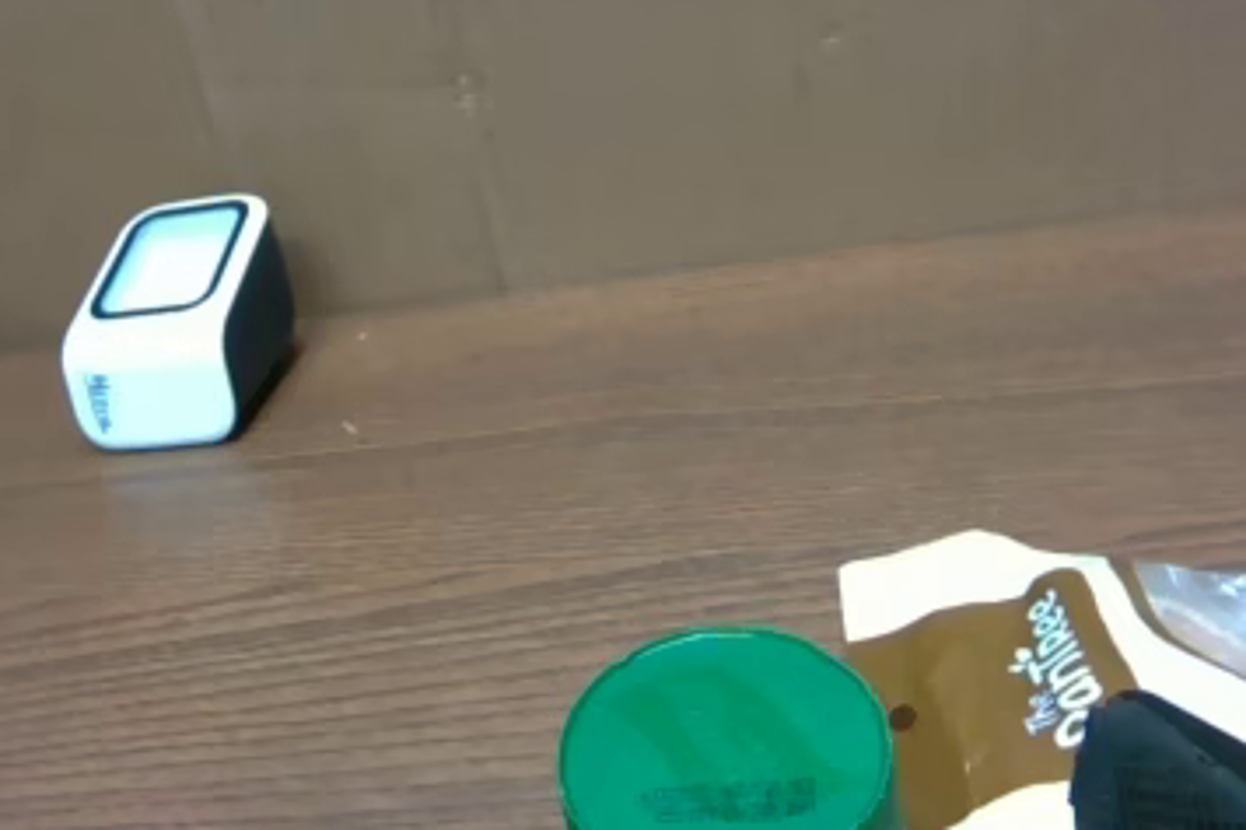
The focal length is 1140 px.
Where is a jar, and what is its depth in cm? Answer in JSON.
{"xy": [726, 754], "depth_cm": 21.9}
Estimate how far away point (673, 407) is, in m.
0.500
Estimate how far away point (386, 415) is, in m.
0.549
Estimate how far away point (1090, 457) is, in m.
0.410
